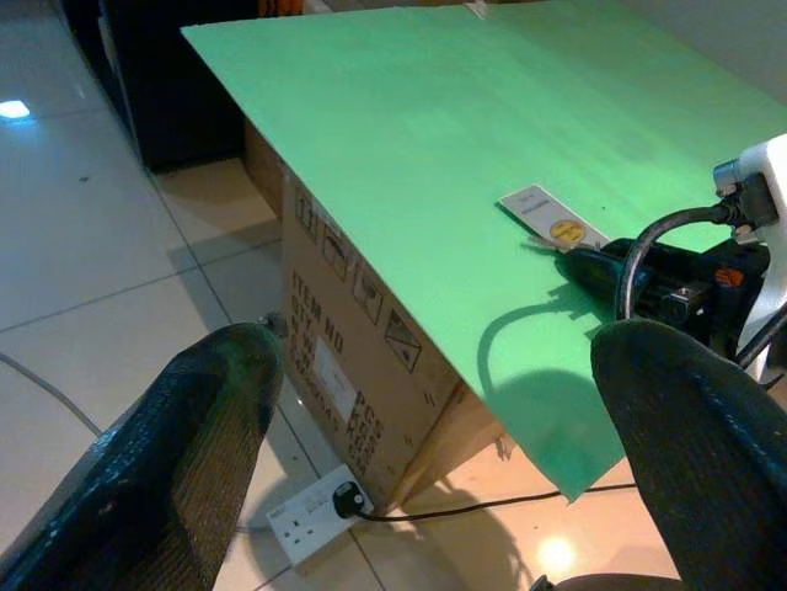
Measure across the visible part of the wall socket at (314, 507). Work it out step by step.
Actual span: about 7.7 cm
Endpoints: (304, 490), (334, 537)
Span in the image = sqrt((334 - 304)^2 + (537 - 490)^2) = 56 px
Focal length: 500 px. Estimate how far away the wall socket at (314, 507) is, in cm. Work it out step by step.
Depth = focal length * actual span / span in the image = 500 * 7.7 / 56 = 68.8 cm
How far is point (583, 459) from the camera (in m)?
0.24
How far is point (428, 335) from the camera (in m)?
0.28
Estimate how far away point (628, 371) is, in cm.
8.7
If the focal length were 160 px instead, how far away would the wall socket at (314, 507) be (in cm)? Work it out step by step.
Depth = focal length * actual span / span in the image = 160 * 7.7 / 56 = 22.0 cm
